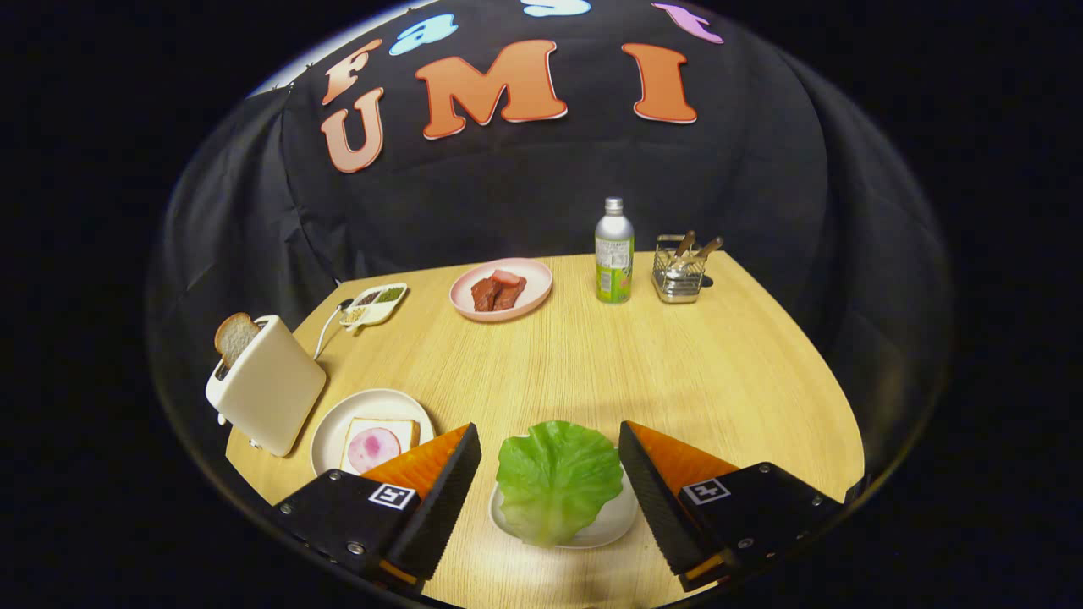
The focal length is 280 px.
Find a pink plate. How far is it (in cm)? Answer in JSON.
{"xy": [525, 267], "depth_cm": 58.6}
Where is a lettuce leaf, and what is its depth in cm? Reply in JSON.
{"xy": [558, 474], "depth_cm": 16.0}
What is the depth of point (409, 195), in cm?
66.6
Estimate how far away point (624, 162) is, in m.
0.537
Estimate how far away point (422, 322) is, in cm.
49.3
